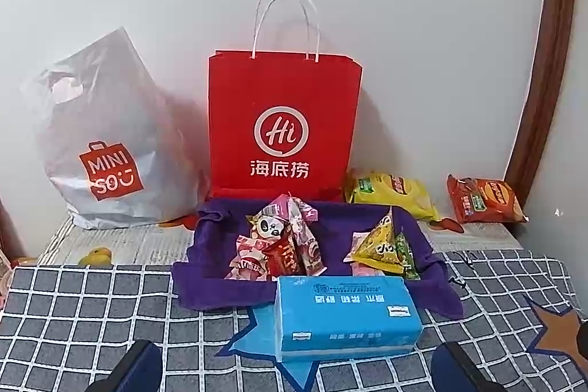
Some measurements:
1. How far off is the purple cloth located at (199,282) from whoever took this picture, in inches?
Approx. 16.1 inches.
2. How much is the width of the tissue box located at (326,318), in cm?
Approx. 9.3 centimeters.
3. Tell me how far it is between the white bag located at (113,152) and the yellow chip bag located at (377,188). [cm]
Approx. 45.8 centimeters.
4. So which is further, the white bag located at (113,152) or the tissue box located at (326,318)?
The white bag.
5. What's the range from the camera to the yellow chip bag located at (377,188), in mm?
Approx. 636 millimeters.
